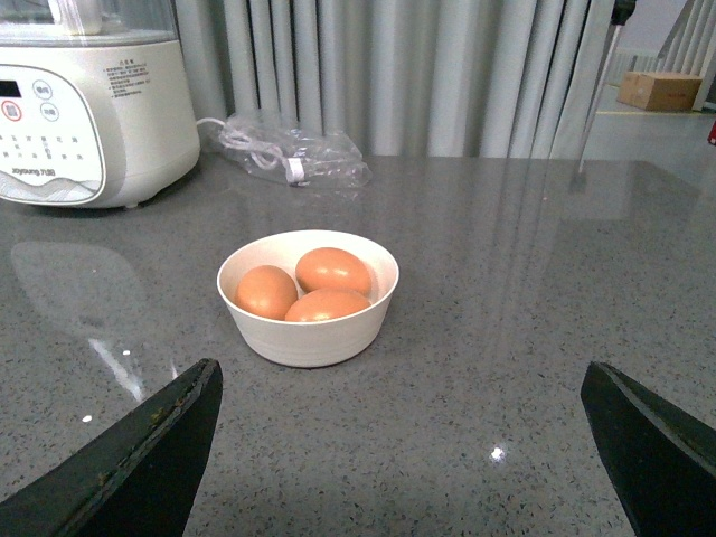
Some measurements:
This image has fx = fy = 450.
Locate a round white bowl and estimate the distance from the camera (cm). (308, 336), 25.5cm
Tell me the distance between the spot at (365, 290) and the spot at (300, 130). [cm] A string stretched from the spot at (365, 290) to the spot at (300, 130) would measure 39.5cm.
